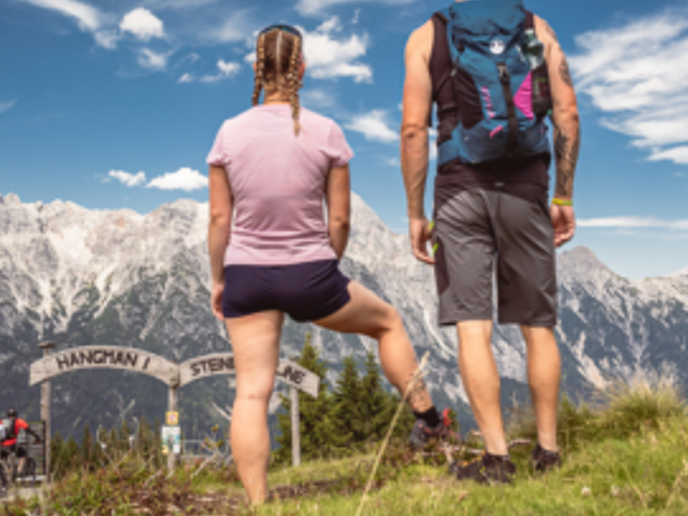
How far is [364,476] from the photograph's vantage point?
6.04 metres

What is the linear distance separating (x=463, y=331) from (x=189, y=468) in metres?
3.59

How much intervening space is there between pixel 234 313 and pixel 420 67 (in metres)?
1.88

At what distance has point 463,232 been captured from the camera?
4.78 m

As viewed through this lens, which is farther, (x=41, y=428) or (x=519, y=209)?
(x=41, y=428)

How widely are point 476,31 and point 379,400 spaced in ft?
173

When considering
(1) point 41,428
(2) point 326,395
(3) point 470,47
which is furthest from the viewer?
(2) point 326,395

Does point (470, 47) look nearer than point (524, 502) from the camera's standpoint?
No

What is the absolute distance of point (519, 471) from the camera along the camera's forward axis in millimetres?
5077

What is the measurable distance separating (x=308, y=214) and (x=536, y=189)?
1.39 m

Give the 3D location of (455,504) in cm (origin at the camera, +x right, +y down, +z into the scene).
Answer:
(56, 120, 396)

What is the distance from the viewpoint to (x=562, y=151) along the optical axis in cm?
497

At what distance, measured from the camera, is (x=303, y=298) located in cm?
502

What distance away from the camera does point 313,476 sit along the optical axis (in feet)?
22.3

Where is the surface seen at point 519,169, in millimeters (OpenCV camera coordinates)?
(1043, -518, 4759)

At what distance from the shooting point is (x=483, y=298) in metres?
4.69

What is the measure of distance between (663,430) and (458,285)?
211 cm

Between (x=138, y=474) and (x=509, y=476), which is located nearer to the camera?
(x=509, y=476)

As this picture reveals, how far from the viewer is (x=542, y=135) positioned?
4.69 meters

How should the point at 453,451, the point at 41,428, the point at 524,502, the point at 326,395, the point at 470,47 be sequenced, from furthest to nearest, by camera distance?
the point at 326,395 > the point at 41,428 > the point at 453,451 > the point at 470,47 > the point at 524,502

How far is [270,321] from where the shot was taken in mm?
5122

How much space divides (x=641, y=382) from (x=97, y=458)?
4.87 meters

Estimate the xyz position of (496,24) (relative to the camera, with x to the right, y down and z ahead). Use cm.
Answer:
(89, -134, 470)
